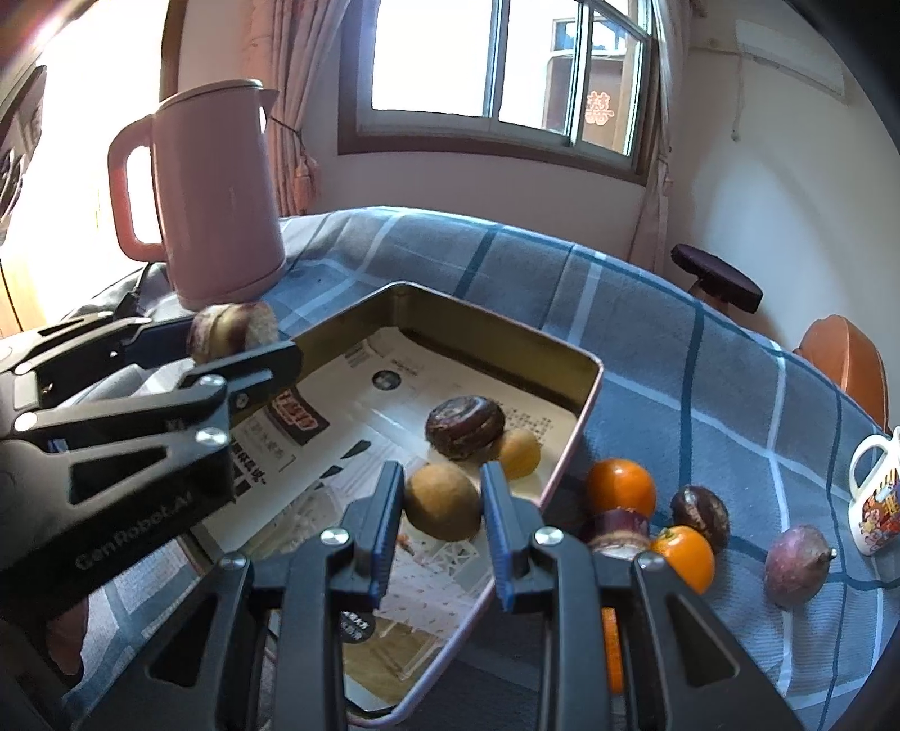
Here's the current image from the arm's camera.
the dark wrinkled fruit located at 464,425 grasp width ... 3.8 cm
the dark wrinkled fruit located at 464,425 z-depth ... 16.0 cm
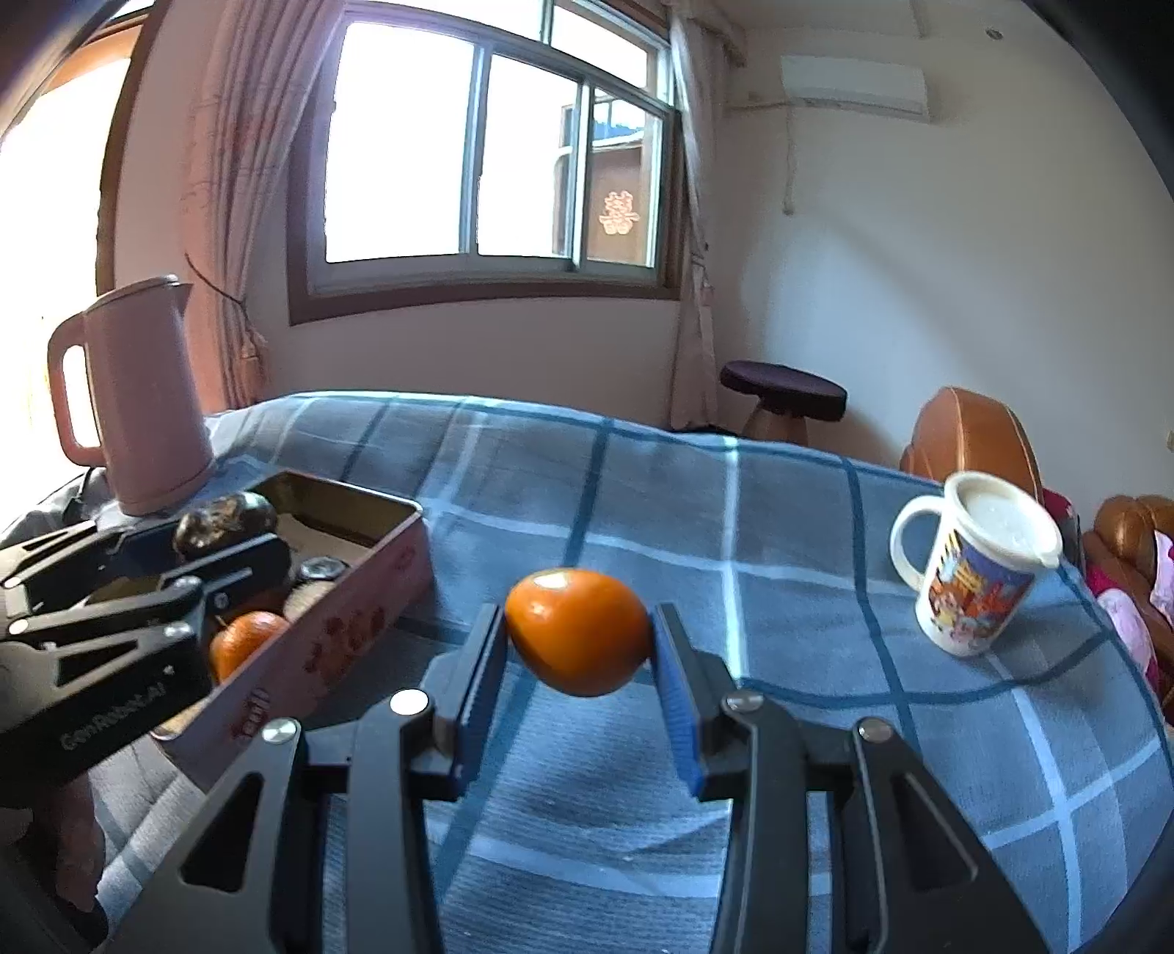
the small orange located at 580,630 grasp width ... 3.6 cm
the small orange located at 580,630 z-depth ... 10.5 cm
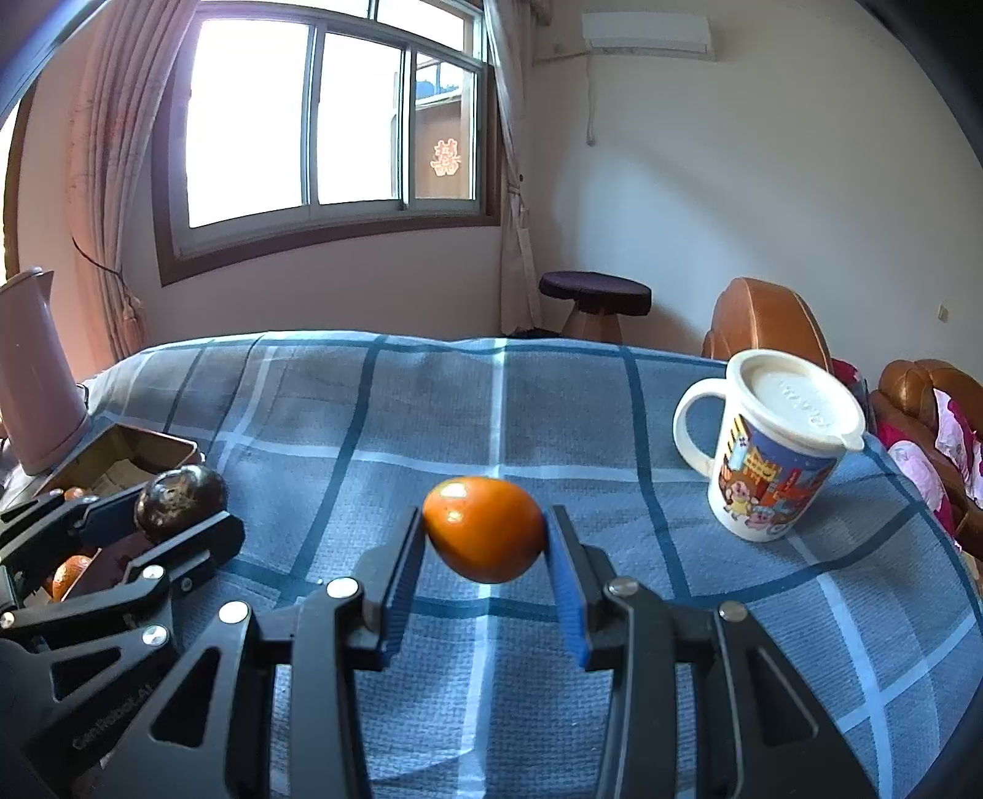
the small orange located at 486,528 z-depth ... 10.5 cm
